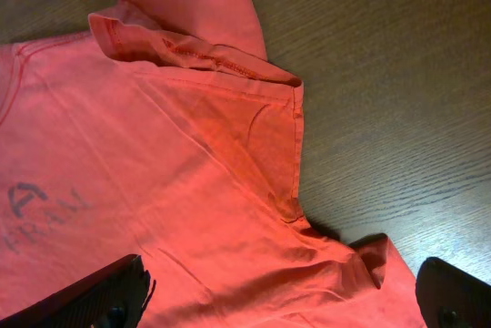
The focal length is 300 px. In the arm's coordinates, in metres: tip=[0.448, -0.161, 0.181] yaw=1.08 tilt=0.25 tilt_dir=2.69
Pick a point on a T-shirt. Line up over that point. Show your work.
T-shirt: pixel (149, 118)
Spot straight below the gripper: (283, 165)
Gap right in the picture ~ -0.125 m
Gap up in the picture ~ 0.043 m
Picture right, in the arm's axes = (cos(yaw), sin(yaw)) = (cos(1.08), sin(1.08)) = (0.471, 0.882)
Picture up, in the arm's axes = (-sin(yaw), cos(yaw)) = (-0.882, 0.471)
Move = gap right * picture right + gap up * picture up = -0.125 * (0.471, 0.882) + 0.043 * (-0.882, 0.471) = (-0.097, -0.090) m
Goal = tip + move = (0.448, -0.161) + (-0.097, -0.090) = (0.351, -0.251) m
Length of the move = sqrt((-0.097)**2 + (-0.090)**2) = 0.132 m
Already lined up (within 0.02 m)? 0.132 >= 0.02, so no
